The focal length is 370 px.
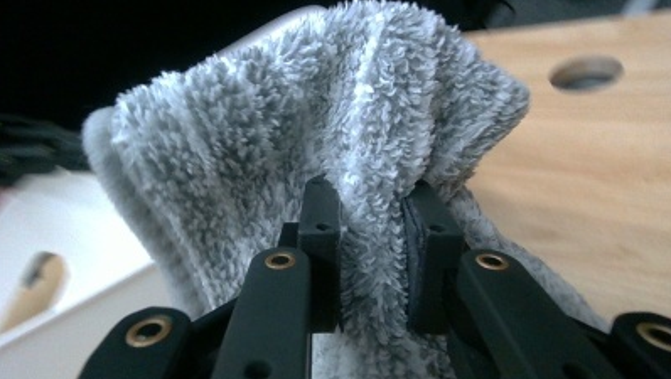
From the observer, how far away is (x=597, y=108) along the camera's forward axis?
27.6cm

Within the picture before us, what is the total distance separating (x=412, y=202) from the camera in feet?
0.283

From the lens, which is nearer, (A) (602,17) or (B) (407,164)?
(B) (407,164)

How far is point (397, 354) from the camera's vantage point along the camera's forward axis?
8.4 centimetres

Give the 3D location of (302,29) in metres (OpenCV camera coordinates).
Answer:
(-0.008, -0.040, 0.091)

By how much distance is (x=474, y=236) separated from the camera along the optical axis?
0.105 meters

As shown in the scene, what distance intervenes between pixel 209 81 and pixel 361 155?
0.041 m

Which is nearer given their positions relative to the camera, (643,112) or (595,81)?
(643,112)

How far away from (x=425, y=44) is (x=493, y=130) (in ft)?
0.093

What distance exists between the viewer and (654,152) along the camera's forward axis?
0.763ft

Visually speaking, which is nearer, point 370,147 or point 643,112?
point 370,147

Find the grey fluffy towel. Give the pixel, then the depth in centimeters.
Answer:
(309, 128), 9.4 centimeters

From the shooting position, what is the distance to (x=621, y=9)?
130.8 cm

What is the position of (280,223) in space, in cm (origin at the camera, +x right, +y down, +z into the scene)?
(-1.5, 0.9, 9.7)

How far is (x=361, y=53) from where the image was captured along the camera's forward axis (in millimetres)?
89

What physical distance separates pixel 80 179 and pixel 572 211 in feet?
1.172

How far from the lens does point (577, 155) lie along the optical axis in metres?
0.255
